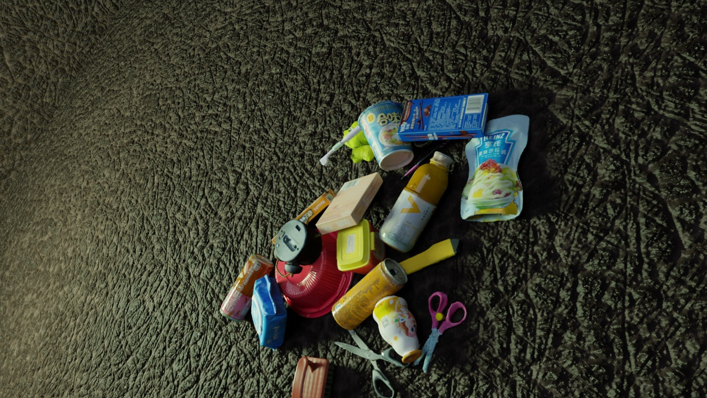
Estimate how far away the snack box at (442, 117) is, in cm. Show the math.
Opposite edges: (400, 119), (486, 115)
Real size ≈ 15.8 cm
Size in the image = √((486 − 400)² + (119 − 115)²) = 86 px
Focal length ≈ 510 px
Distance = focal length × real size ÷ size in the image = 510 × 15.8 ÷ 86 = 93.7 cm
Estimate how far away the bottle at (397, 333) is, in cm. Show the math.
Opposite edges: (383, 298), (415, 360)
Real size ≈ 11.8 cm
Size in the image = √((415 − 383)² + (360 − 298)²) = 70 px
Distance = focal length × real size ÷ size in the image = 510 × 11.8 ÷ 70 = 86.0 cm
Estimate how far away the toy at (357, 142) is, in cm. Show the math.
Opposite edges: (353, 122), (372, 160)
Real size ≈ 9.1 cm
Size in the image = √((372 − 353)² + (160 − 122)²) = 42 px
Distance = focal length × real size ÷ size in the image = 510 × 9.1 ÷ 42 = 110.5 cm
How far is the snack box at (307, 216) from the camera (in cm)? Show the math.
Opposite edges: (274, 243), (333, 191)
Real size ≈ 16.7 cm
Size in the image = √((333 − 274)² + (243 − 191)²) = 79 px
Distance = focal length × real size ÷ size in the image = 510 × 16.7 ÷ 79 = 107.8 cm
